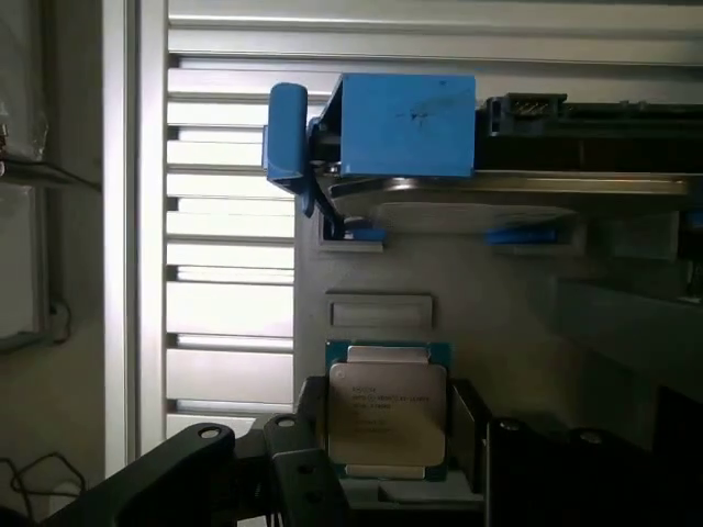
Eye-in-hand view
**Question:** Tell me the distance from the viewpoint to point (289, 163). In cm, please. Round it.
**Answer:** 8 cm

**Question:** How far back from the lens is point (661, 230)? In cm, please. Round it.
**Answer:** 20 cm

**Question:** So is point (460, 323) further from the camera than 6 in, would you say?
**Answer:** Yes

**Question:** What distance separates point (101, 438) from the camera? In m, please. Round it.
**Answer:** 1.12 m

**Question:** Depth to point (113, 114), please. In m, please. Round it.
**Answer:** 0.24 m

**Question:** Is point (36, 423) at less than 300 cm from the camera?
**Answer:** Yes

